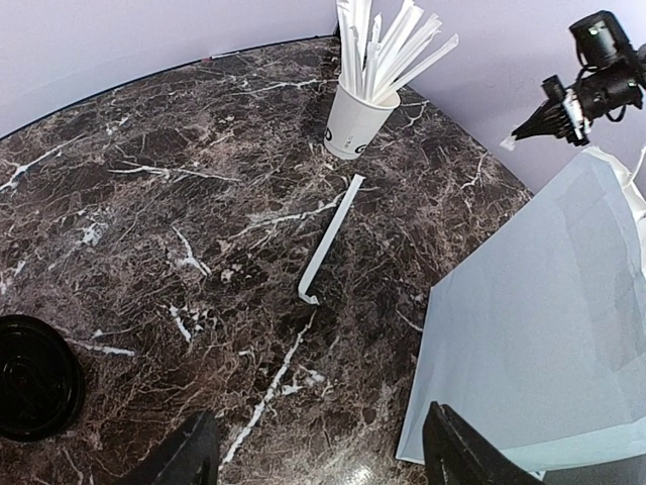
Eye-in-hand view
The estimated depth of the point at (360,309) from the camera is 37 cm.
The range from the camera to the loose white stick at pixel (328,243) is 40 cm.
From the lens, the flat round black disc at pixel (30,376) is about 18 cm away.
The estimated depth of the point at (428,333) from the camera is 36 cm.
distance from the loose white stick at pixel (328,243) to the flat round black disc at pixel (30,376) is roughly 33 cm
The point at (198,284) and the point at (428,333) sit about 25 cm from each other.
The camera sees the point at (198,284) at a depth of 33 cm.
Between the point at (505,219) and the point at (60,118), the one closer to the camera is the point at (60,118).
